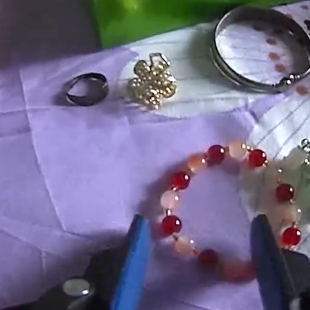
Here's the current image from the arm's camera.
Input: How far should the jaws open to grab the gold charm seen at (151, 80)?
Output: 2.5 cm
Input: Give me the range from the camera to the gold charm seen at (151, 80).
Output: 15.8 cm
